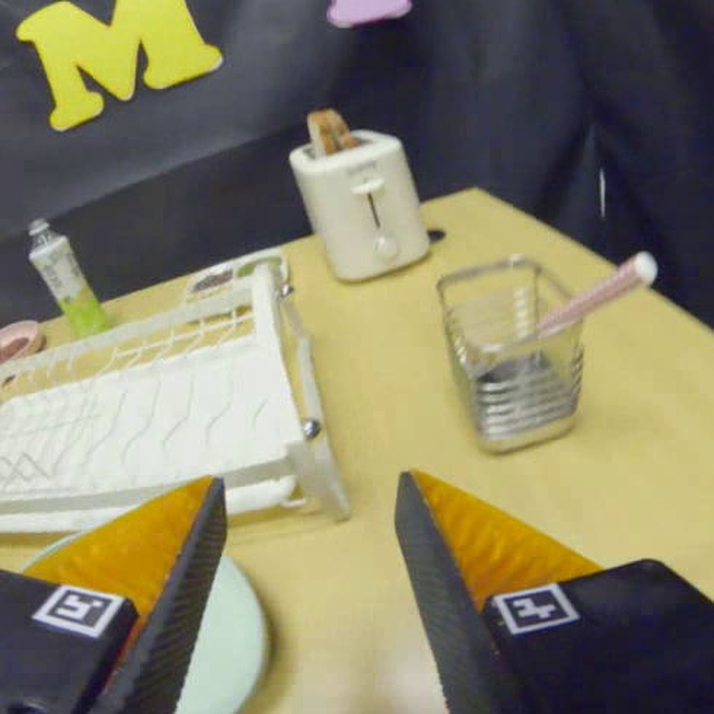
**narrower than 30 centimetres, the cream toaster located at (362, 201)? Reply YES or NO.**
YES

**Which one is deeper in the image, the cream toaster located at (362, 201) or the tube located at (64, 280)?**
the tube

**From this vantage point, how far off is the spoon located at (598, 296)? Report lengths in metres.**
0.20 metres

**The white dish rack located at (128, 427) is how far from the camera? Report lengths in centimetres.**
39 centimetres

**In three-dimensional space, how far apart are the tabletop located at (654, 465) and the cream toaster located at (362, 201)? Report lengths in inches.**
16 inches

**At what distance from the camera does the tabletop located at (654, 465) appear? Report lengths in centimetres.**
21 centimetres

